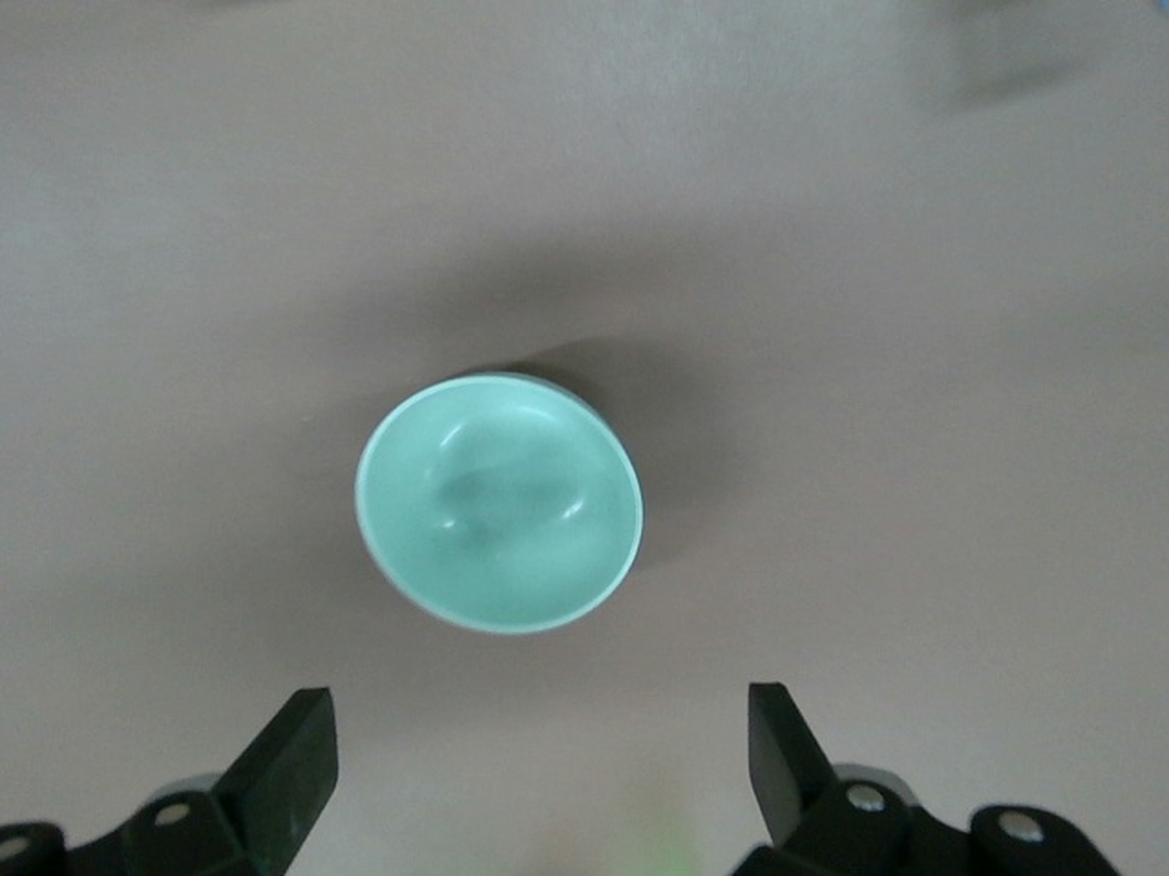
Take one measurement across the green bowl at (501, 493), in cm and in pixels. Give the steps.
Physical size ~ 13.5 cm
Edges: (357, 503), (642, 503)
Size in pixels = 642 - 357 = 285 px
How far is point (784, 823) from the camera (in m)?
0.118
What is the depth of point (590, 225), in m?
0.328
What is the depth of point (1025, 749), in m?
0.426
